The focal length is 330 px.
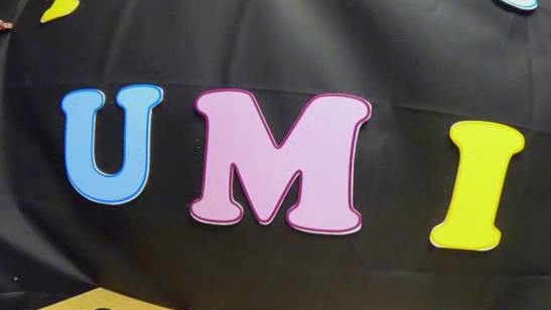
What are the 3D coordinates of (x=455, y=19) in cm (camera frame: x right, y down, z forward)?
(38.6, -36.0, 59.0)

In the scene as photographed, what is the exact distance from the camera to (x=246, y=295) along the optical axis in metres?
0.674

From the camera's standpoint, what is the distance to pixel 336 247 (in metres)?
0.624

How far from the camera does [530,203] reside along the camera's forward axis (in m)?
0.538

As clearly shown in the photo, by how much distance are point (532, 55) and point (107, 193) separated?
3.509 ft

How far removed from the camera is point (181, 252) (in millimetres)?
693

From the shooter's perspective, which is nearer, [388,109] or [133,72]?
[388,109]

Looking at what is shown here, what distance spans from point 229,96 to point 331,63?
0.724 ft

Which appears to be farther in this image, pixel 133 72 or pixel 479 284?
pixel 133 72

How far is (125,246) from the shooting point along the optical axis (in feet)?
2.387

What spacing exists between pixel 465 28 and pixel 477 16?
0.197 feet

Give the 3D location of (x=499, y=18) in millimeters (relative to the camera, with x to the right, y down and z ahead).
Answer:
(505, -388, 570)

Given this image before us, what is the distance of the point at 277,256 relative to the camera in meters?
0.649

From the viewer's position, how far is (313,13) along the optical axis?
651 millimetres

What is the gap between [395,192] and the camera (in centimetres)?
60.2

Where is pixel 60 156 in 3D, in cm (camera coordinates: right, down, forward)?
(-57.2, -0.9, 71.9)

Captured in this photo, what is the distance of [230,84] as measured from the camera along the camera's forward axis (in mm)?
658

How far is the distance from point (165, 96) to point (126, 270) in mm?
511

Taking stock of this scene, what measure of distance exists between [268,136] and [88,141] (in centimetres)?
45.2

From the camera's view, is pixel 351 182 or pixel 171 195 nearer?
pixel 351 182

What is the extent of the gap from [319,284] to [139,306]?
0.522m
